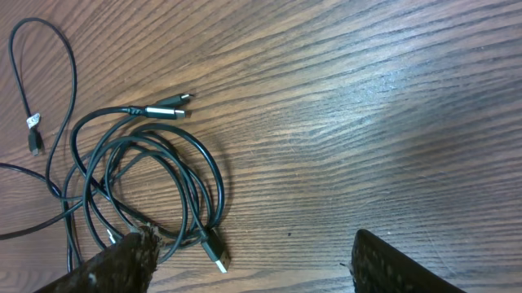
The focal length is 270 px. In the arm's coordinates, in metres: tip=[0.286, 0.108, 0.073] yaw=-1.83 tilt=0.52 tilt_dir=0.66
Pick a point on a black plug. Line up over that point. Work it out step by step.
Black plug: at (35, 139)
Going straight down, the gripper lands at: (313, 185)
Offset right in the image ≈ -0.324 m
Offset up in the image ≈ 0.016 m
Image right, in the arm's axes = (cos(yaw), sin(yaw)) = (cos(-1.83), sin(-1.83)) = (-0.256, -0.967)
Image up, in the arm's axes = (-sin(yaw), cos(yaw)) = (0.967, -0.256)
Move = offset right × image right + offset up × image up = -0.324 × (-0.256, -0.967) + 0.016 × (0.967, -0.256) = (0.098, 0.309) m
New position = tip + move = (0.286, 0.108) + (0.098, 0.309) = (0.384, 0.417) m
Distance to move = √(0.098² + 0.309²) = 0.324 m
Already lined up (within 0.02 m)? 0.324 ≥ 0.02, so no
